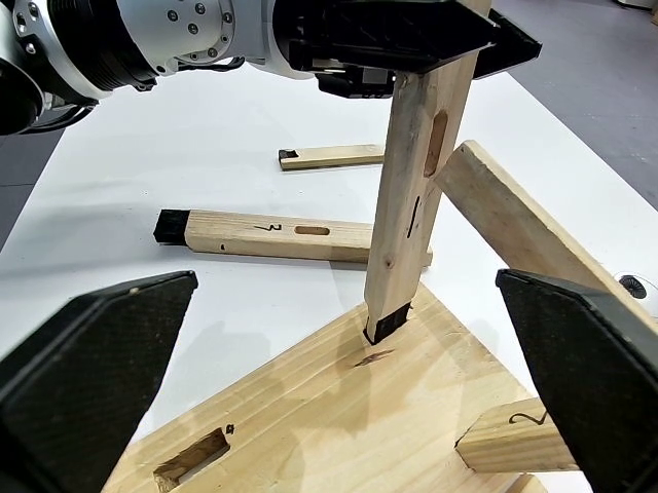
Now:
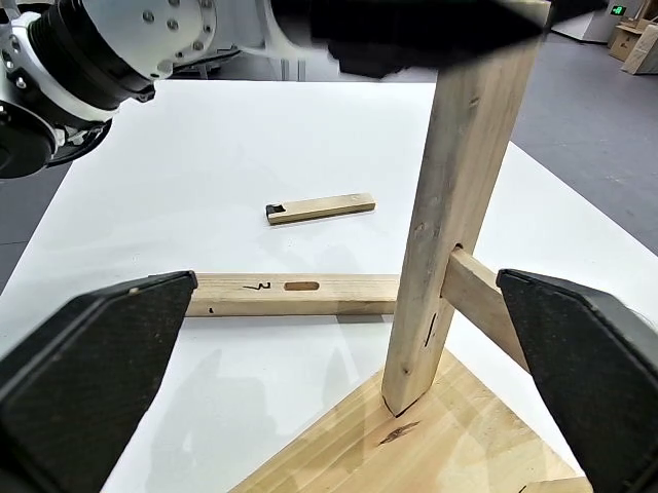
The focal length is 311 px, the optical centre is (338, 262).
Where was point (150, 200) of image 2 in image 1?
[161, 137]
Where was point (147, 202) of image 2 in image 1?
[158, 138]
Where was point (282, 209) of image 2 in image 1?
[295, 154]
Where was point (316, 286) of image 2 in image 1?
[326, 231]
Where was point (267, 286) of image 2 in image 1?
[278, 227]
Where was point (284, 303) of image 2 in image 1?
[293, 246]
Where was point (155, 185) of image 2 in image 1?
[166, 121]
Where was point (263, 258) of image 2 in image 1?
[274, 202]
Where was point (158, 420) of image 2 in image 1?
hidden
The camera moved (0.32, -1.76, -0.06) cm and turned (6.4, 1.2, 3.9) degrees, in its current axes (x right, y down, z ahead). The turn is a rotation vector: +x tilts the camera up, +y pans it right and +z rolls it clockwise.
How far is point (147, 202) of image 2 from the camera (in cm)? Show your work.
Same point in image 1: (158, 138)
Lens distortion: small
Without the rotation = (158, 138) rotated by (-6.4, -1.2, -3.9) degrees = (149, 188)
Shift in y = 188 − 202 = -14 px
Pixels from centre = 188 − 262 = -74 px
Depth = (focal length × move down − pixels from centre × move ahead) / shift = (311 × (-1.76) − (-74) × (-0.06)) / (-14) = (-547.36 − 4.44) / (-14) = -551.8 / (-14) = 39.4 cm
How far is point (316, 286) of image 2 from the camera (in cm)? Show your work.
Same point in image 1: (326, 231)
Lens distortion: small
Without the rotation = (326, 231) rotated by (-6.4, -1.2, -3.9) degrees = (319, 267)
Shift in y = 267 − 286 = -19 px
Pixels from centre = 267 − 262 = 5 px
Depth = (focal length × move down − pixels from centre × move ahead) / shift = (311 × (-1.76) − 5 × (-0.06)) / (-19) = (-547.36 − (-0.3)) / (-19) = -547.06 / (-19) = 28.8 cm
